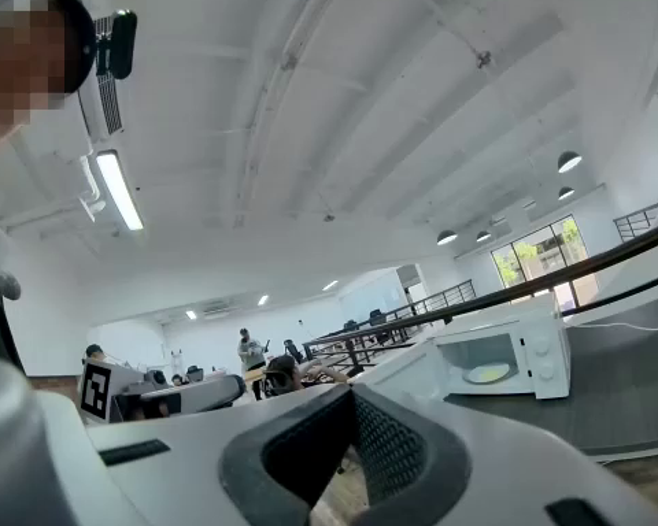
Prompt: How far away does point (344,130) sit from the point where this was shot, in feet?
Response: 9.3 ft or so.

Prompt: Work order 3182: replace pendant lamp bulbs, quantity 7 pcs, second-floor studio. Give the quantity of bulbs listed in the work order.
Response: 7 pcs

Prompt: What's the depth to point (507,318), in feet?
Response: About 1.5 ft from the camera.

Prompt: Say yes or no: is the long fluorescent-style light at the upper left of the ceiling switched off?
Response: No, that light is on.

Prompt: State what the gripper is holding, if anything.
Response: The gripper isn't holding anything.

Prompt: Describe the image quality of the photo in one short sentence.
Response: The photo is a bit soft, with strong wide-angle distortion and a pixelated patch in the top left corner.

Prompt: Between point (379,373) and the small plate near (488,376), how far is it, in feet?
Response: Roughly 1.4 ft.

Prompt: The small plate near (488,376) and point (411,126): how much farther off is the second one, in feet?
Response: Just about 8.4 ft.

